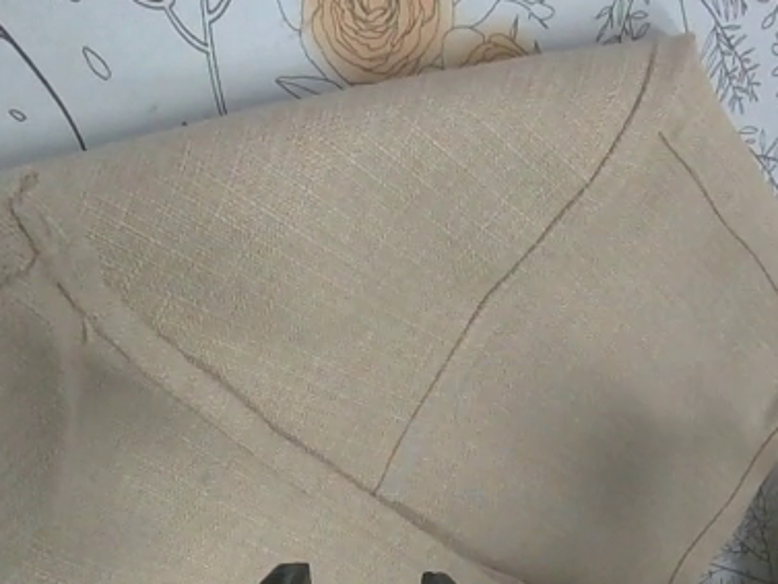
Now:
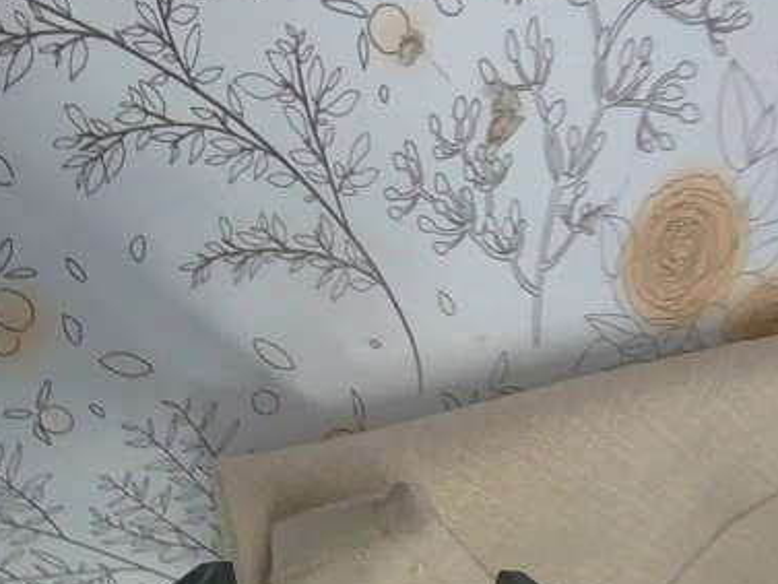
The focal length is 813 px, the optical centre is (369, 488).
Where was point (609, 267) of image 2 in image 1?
[292, 18]
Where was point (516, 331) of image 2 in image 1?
[194, 98]
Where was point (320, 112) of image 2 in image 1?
out of view
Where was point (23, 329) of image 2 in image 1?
out of view
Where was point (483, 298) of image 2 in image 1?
[142, 56]
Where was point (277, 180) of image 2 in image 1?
out of view
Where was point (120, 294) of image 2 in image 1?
out of view
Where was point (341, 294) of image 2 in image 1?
out of view
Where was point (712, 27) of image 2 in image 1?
out of view
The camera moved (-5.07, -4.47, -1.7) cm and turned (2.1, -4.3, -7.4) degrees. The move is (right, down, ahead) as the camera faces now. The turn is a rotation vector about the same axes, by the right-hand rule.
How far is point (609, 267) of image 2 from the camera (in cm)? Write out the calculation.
Match in image 1: (292, 18)
Lens distortion: small
Without the rotation = (292, 18) rotated by (-2.1, 4.3, 7.4) degrees = (412, 56)
Parallax in y = 56 - 267 = -211 px
Pixels from centre = 56 - 488 = -432 px
Depth = (focal length × move down - pixels from centre × move ahead) / parallax = (813 × (-4.47) - (-432) × (-1.7)) / (-211) = (-3634.11 - 734.4) / (-211) = -4368.51 / (-211) = 20.7 cm
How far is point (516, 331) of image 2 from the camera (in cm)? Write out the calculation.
Match in image 1: (194, 98)
Lens distortion: small
Without the rotation = (194, 98) rotated by (-2.1, 4.3, 7.4) degrees = (307, 123)
Parallax in x = 307 - 516 = -209 px
Pixels from centre = 307 - 369 = -62 px
Depth = (focal length × move right - pixels from centre × move ahead) / parallax = (813 × (-5.07) - (-62) × (-1.7)) / (-209) = (-4121.91 - 105.4) / (-209) = -4227.31 / (-209) = 20.2 cm
